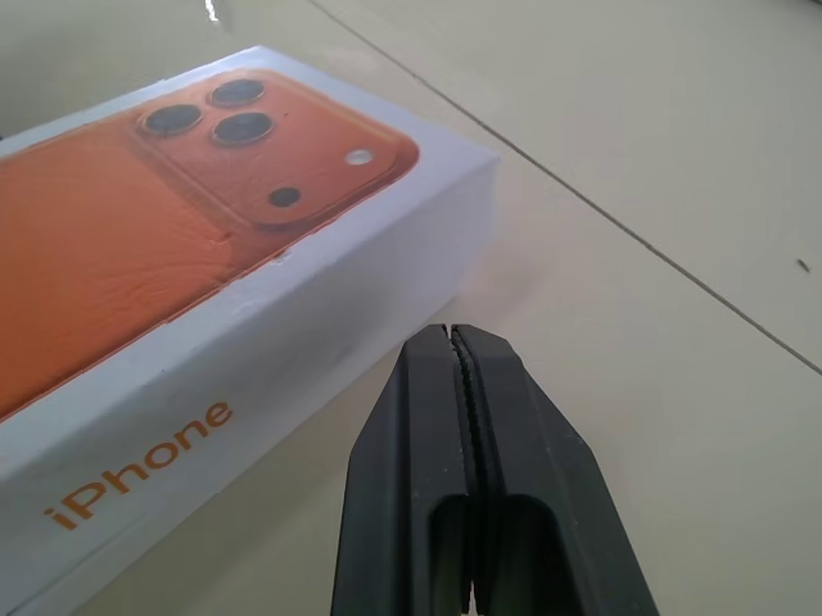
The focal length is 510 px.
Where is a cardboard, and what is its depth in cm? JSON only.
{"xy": [387, 244], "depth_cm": 10.8}
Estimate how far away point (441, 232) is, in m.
0.120
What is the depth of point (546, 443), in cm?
6.5
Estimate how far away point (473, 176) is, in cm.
11.8
